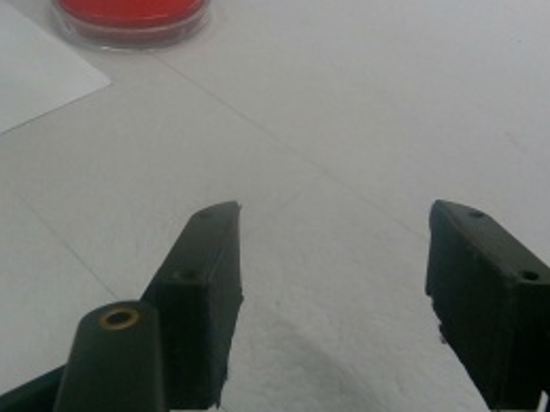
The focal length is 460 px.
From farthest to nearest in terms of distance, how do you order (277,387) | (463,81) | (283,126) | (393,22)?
1. (393,22)
2. (463,81)
3. (283,126)
4. (277,387)

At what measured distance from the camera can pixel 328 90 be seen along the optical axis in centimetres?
22.4

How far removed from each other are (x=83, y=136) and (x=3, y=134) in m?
0.030

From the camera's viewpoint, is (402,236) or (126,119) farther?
(126,119)

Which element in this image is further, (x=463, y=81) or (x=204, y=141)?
(x=463, y=81)

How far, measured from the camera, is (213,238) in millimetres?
85

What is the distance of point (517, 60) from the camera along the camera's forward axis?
26.1cm

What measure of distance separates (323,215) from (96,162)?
89mm

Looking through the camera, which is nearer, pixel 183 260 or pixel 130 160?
pixel 183 260

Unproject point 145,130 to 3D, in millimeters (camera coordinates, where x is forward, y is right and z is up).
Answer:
(194, -53, 31)

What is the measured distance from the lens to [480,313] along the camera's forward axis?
0.255ft

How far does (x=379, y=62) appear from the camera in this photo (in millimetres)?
245

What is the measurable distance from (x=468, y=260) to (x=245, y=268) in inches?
3.38

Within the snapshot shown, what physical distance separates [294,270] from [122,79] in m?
0.125

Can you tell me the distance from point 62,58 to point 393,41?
174 millimetres

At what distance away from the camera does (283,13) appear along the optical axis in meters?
0.268

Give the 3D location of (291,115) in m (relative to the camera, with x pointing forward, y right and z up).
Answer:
(0.209, 0.008, 0.041)

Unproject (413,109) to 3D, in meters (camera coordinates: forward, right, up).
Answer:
(0.221, 0.067, 0.047)

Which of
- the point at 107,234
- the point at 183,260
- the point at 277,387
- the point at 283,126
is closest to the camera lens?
the point at 183,260

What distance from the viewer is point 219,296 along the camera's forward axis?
78mm

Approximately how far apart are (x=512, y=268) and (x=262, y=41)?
20.6 cm

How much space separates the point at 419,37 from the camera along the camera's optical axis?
0.874ft

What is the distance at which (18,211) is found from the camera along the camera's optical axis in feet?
0.530
